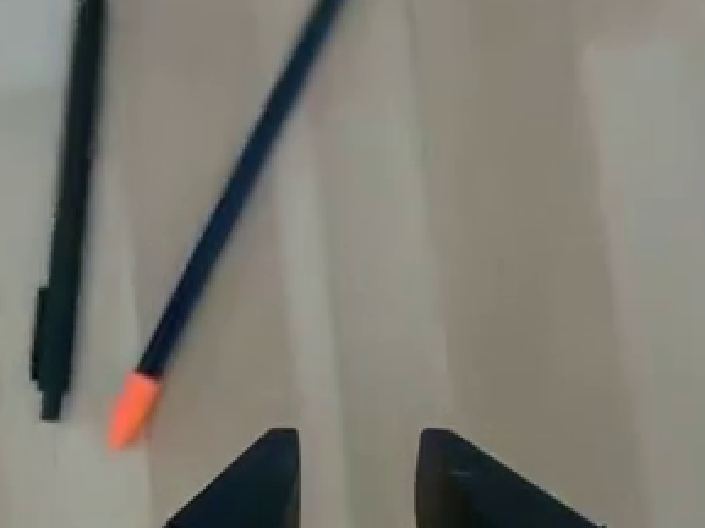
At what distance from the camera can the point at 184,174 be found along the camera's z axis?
25.2 centimetres

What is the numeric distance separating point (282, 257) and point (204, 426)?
5.7 centimetres

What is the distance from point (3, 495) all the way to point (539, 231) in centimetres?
18.4

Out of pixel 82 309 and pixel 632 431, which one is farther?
pixel 82 309

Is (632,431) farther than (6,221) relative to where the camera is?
No

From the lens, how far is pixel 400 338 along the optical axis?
236mm

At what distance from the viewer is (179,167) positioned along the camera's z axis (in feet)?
0.829

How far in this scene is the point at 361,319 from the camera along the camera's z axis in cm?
23.9

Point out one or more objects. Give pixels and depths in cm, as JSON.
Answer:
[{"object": "black pen", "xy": [67, 194], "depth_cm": 25.0}]

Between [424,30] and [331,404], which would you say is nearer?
[331,404]

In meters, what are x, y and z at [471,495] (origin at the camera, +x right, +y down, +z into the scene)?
(0.012, 0.024, 0.082)

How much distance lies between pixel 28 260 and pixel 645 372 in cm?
19.2

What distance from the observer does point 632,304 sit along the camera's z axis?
0.233 m

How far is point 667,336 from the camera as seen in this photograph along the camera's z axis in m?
0.230

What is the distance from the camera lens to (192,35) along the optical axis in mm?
261

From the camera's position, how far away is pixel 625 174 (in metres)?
0.241

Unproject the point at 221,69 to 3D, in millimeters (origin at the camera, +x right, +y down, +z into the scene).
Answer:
(-43, -62, 258)

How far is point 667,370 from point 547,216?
5.5cm
